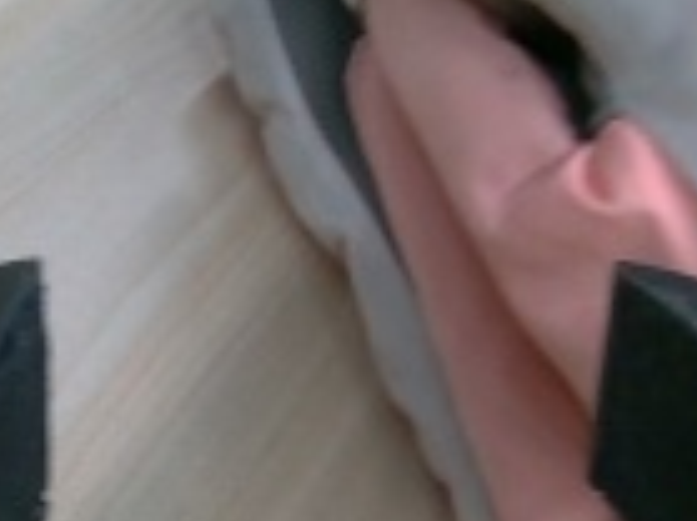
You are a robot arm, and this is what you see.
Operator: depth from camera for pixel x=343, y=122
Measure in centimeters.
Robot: about 19.2 centimeters
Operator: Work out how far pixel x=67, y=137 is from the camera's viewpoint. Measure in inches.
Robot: about 8.1 inches
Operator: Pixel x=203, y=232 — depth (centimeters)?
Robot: about 20.4 centimeters
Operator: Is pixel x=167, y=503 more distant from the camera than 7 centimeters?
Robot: yes
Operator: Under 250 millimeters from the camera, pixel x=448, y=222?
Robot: yes
